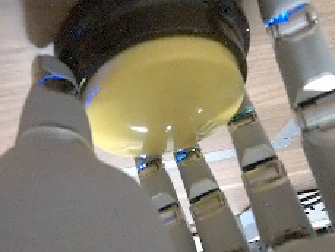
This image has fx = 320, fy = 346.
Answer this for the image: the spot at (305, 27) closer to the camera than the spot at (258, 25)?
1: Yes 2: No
1: Yes

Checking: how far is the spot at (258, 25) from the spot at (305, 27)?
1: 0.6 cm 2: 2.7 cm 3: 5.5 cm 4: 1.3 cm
3: 5.5 cm

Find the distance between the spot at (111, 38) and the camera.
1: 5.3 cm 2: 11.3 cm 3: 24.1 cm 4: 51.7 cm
2: 11.3 cm

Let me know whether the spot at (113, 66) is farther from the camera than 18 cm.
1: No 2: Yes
1: No

